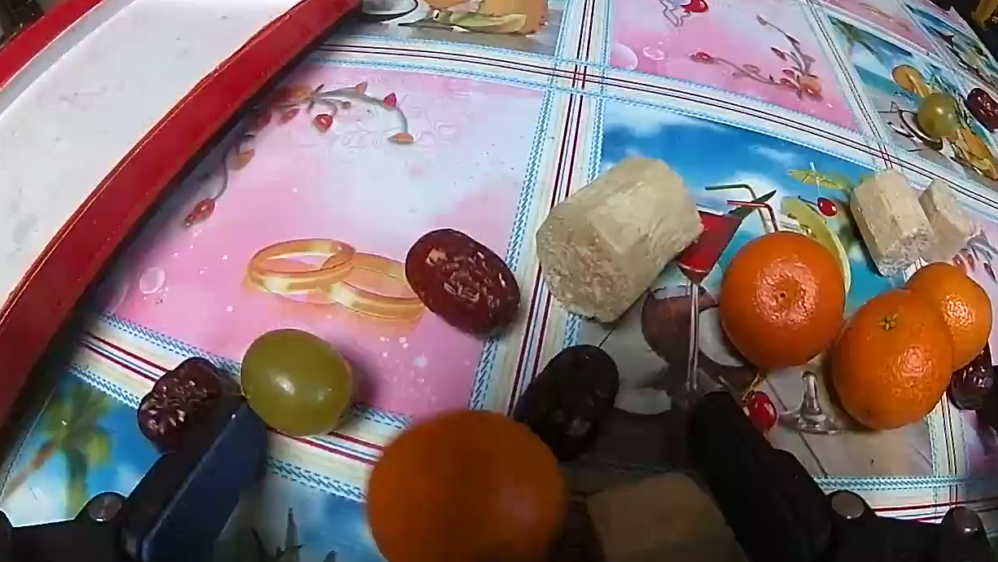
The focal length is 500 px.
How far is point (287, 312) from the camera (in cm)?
12.8
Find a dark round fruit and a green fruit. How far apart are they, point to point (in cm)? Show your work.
Dark round fruit: at (566, 404), depth ≈ 10.0 cm
Green fruit: at (295, 379), depth ≈ 9.7 cm
Difference in the image plane ≈ 5.7 cm
Depth difference = 10.0 - 9.7 = 0.3 cm
Total distance = √(difference in the image plane² + depth difference²) = √(5.7² + 0.3²) = 5.7 cm
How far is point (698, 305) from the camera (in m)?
0.129
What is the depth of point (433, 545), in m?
0.075
